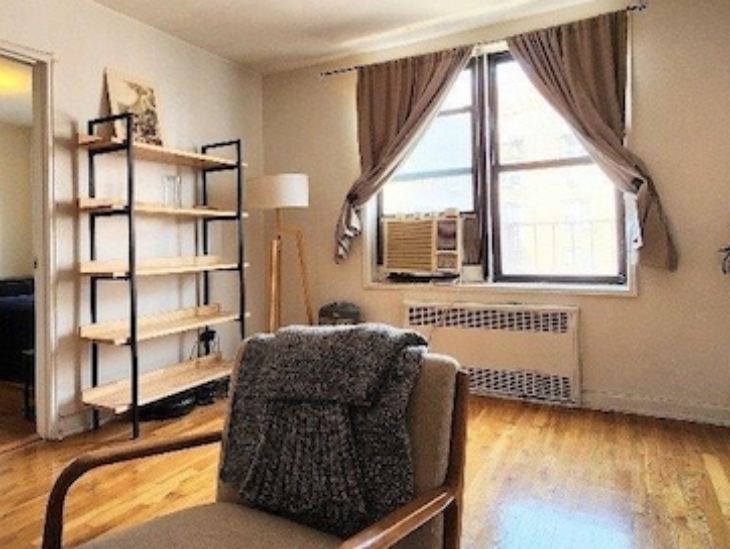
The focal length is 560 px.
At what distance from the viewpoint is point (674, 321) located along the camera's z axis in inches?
144

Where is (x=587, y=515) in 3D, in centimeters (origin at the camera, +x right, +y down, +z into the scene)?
(85, 94, 244)

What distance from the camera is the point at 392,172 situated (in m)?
4.26

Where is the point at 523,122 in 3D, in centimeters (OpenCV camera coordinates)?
(106, -107, 404)

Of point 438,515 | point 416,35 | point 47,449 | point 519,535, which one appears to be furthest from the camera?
point 416,35

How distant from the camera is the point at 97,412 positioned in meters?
3.37

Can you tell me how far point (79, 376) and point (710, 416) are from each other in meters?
3.70

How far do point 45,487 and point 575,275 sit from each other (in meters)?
3.37

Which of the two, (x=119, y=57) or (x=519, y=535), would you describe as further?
(x=119, y=57)

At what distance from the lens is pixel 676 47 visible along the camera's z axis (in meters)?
3.53

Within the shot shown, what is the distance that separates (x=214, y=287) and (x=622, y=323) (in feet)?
9.31

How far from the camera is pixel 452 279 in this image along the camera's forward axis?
423cm

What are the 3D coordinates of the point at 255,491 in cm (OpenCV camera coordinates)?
(-29, 54, 143)

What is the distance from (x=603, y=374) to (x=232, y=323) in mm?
2679

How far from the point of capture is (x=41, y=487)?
2465mm

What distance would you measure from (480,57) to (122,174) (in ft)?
8.69

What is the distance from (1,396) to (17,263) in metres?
3.02

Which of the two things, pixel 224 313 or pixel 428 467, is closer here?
pixel 428 467

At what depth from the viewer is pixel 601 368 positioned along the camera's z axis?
3856 mm

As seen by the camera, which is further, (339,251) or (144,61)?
(339,251)

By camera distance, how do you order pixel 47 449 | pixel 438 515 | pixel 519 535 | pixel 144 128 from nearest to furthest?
pixel 438 515 → pixel 519 535 → pixel 47 449 → pixel 144 128

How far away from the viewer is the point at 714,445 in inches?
129

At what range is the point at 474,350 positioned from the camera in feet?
13.5
